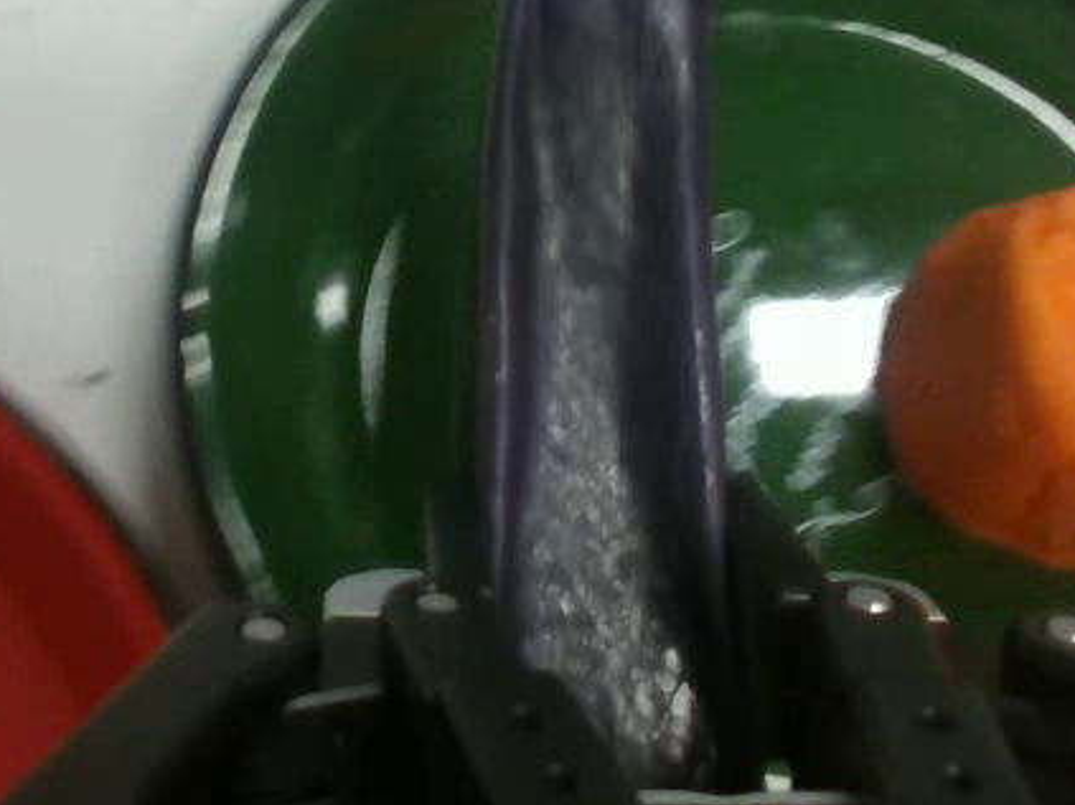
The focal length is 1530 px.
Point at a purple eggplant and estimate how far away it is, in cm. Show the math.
Location: (601, 387)
Edges: (483, 230), (707, 227)
Span in pixels = √((707 - 483)² + (230 - 227)²) = 224 px
True span ≈ 2.6 cm
Depth = focal length × true span / span in pixels = 1530 × 2.6 / 224 = 17.8 cm
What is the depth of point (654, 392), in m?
0.169
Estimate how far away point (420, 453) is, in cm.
28.7
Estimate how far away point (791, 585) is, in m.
0.145
